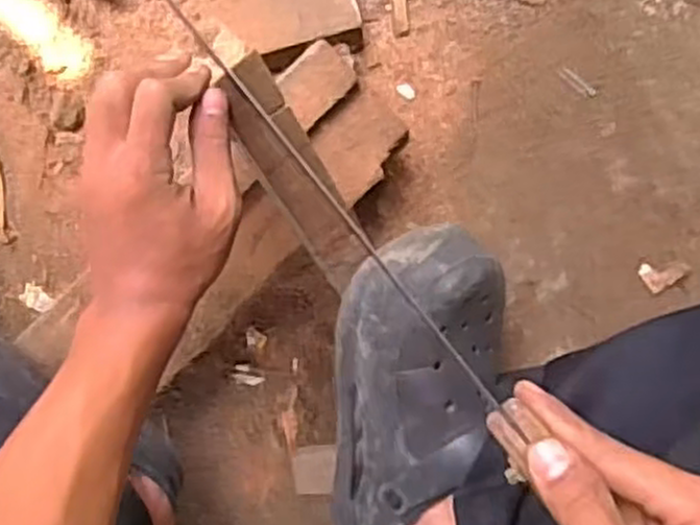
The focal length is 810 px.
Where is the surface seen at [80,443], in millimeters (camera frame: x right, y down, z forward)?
(-113, 74, 327)

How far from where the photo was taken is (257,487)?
700mm

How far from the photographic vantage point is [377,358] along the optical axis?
0.538 meters

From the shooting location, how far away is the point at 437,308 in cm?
51.2

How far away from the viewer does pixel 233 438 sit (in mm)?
686

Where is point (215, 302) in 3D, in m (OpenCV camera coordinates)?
(-0.100, 0.028, 0.578)

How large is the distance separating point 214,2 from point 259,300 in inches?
9.45

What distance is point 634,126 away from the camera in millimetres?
673

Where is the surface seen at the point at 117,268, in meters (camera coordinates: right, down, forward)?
(-0.116, 0.003, 0.388)

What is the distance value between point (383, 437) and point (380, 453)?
0.012m

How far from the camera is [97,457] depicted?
329mm

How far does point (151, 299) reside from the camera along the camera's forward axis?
388 mm

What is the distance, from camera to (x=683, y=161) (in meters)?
0.674

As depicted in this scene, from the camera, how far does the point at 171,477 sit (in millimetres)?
574

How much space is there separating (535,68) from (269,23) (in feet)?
0.690
